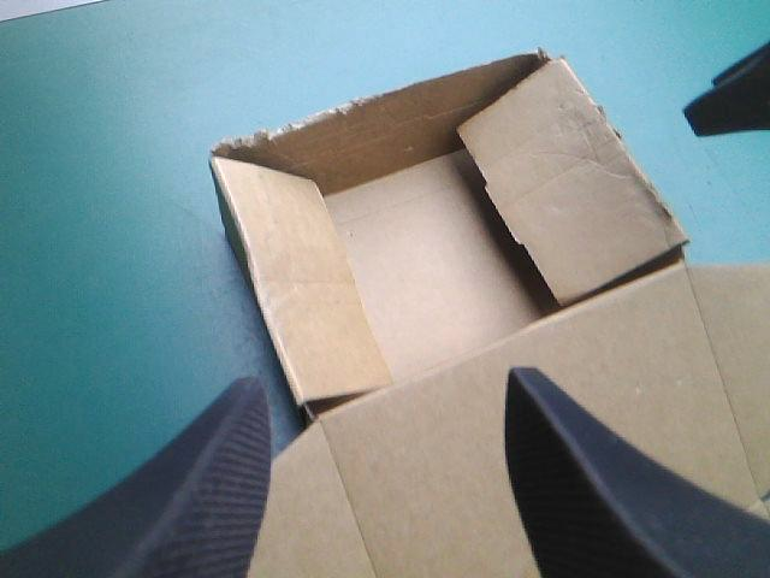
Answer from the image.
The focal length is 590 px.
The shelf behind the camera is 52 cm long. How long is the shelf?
52 cm

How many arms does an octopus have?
Eight arms

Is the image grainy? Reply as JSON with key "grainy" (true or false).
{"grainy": true}

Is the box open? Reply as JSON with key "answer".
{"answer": "yes"}

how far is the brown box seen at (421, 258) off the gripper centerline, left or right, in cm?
Roughly 3.6 centimetres to the right for the brown box seen at (421, 258).

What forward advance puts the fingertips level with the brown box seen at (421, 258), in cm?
Roughly 35.5 centimetres.

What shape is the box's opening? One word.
Rectangular

